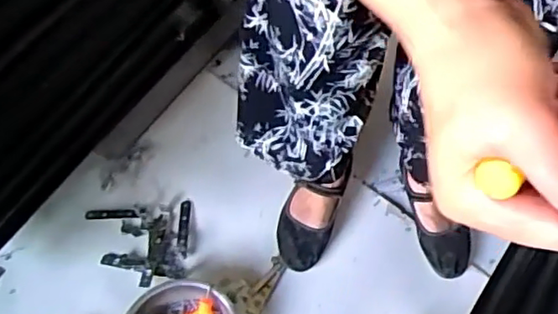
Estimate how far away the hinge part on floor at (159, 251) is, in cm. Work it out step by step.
Edge pixels: (84, 218), (193, 218)
Actual size ≈ 19.1 cm
Size in the image = 193 - 84 = 109 px
Focal length ≈ 600 px
Depth = focal length · actual size / size in the image = 600 · 19.1 / 109 = 105.1 cm
